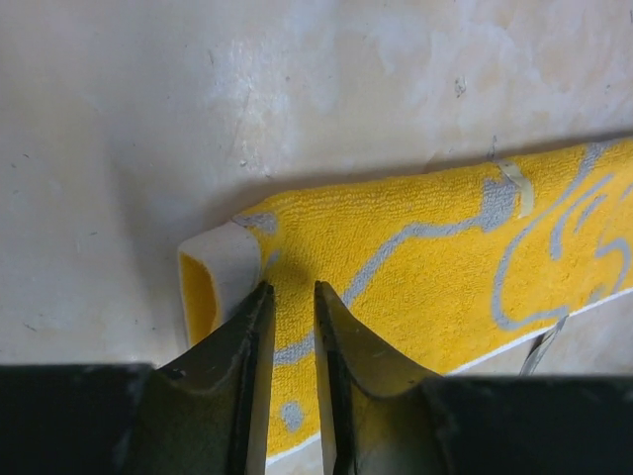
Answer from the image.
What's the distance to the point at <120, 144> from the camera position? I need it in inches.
4 in
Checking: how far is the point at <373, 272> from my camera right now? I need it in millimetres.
165 mm
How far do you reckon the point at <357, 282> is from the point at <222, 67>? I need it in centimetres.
9 cm
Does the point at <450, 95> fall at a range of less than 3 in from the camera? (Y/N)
N
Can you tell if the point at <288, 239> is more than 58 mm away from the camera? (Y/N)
Y
